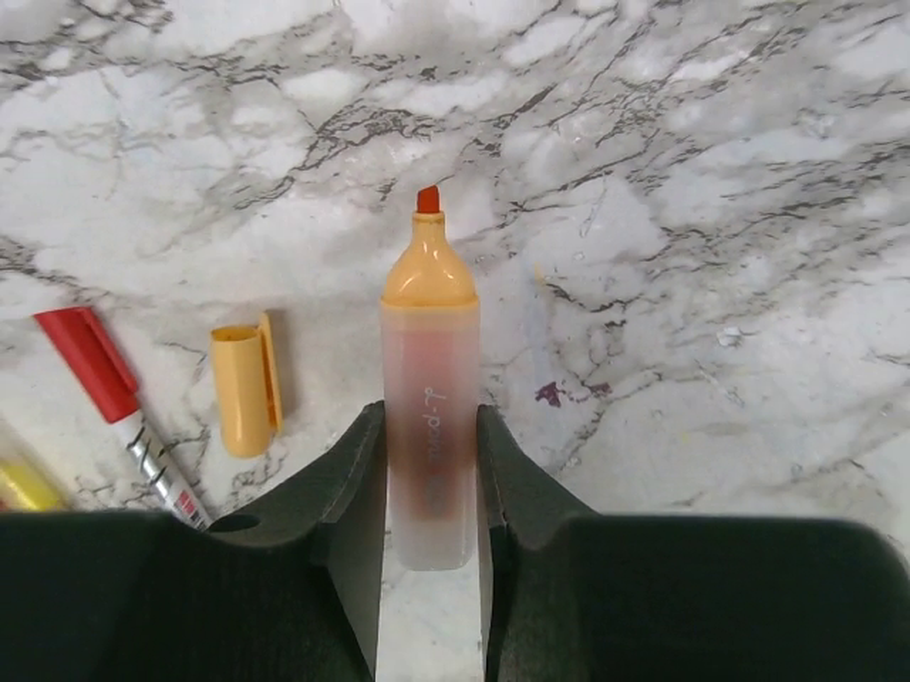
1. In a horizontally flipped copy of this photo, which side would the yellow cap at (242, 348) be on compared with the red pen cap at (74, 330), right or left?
left
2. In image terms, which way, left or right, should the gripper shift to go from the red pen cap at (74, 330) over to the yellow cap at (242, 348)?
right
